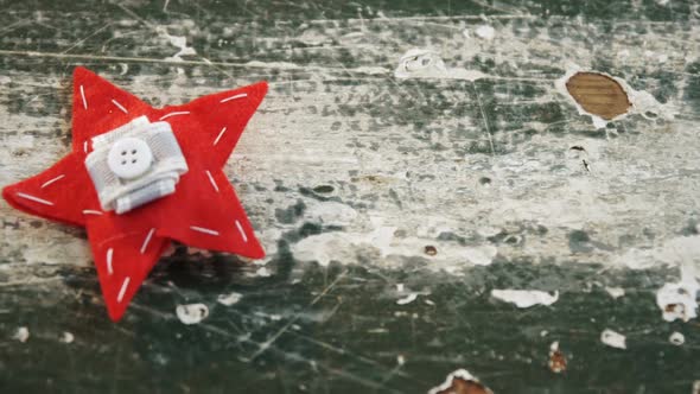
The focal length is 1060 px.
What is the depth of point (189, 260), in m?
0.283
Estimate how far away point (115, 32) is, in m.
0.320
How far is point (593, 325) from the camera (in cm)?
28.1
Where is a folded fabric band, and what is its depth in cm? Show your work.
Pixel: (145, 182)
Opposite edges: (96, 191), (176, 140)
Apparent size = sqrt((176 - 96)^2 + (191 - 140)^2) = 95 px
Physical size: about 2.4 cm
Distance from the camera = focal length * physical size / apparent size = 1060 * 2.4 / 95 = 26.8 cm
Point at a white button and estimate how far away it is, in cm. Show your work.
Pixel: (129, 158)
Opposite edges: (107, 163), (151, 152)
Apparent size = sqrt((151 - 107)^2 + (163 - 152)^2) = 45 px
Physical size: about 1.1 cm
Distance from the camera = focal length * physical size / apparent size = 1060 * 1.1 / 45 = 25.9 cm
